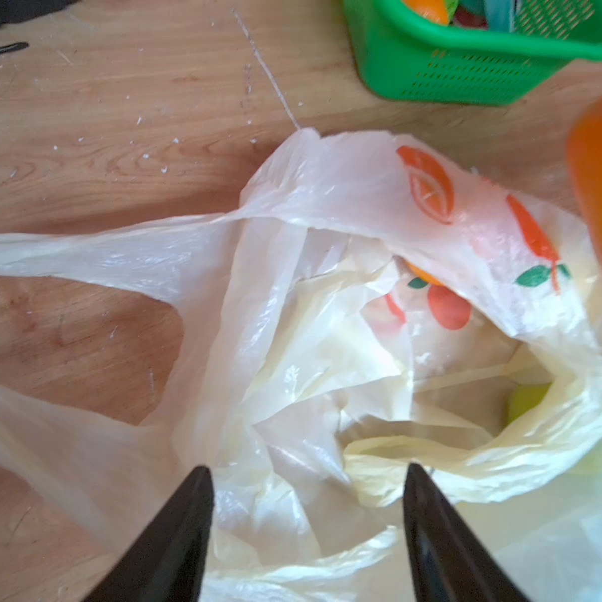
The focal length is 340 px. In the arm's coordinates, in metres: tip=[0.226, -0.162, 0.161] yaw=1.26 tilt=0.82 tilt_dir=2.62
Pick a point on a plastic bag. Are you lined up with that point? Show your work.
Plastic bag: pixel (326, 383)
Where the gripper would land if it went straight down: (255, 443)
Gap right in the picture ≈ 0.044 m
Gap up in the picture ≈ 0.036 m
Picture right, in the arm's axes = (cos(yaw), sin(yaw)) = (cos(1.26), sin(1.26)) = (0.306, 0.952)
Picture up, in the arm's axes = (-sin(yaw), cos(yaw)) = (-0.952, 0.306)
Move = gap right × picture right + gap up × picture up = 0.044 × (0.306, 0.952) + 0.036 × (-0.952, 0.306) = (-0.021, 0.053) m
New position = tip + move = (0.226, -0.162) + (-0.021, 0.053) = (0.205, -0.109) m
Distance to move = √((-0.021)² + 0.053²) = 0.057 m
Lined up (within 0.02 m)? 0.057 ≥ 0.02, so no
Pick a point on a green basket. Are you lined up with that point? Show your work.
Green basket: pixel (427, 61)
Where the gripper would land if it went straight down: (255, 443)
Gap right in the picture ≈ 0.128 m
Gap up in the picture ≈ 0.284 m
Picture right, in the arm's axes = (cos(yaw), sin(yaw)) = (cos(1.26), sin(1.26)) = (0.306, 0.952)
Picture up, in the arm's axes = (-sin(yaw), cos(yaw)) = (-0.952, 0.306)
Move = gap right × picture right + gap up × picture up = 0.128 × (0.306, 0.952) + 0.284 × (-0.952, 0.306) = (-0.231, 0.209) m
New position = tip + move = (0.226, -0.162) + (-0.231, 0.209) = (-0.005, 0.047) m
Distance to move = √((-0.231)² + 0.209²) = 0.312 m
Lined up (within 0.02 m)? 0.312 ≥ 0.02, so no
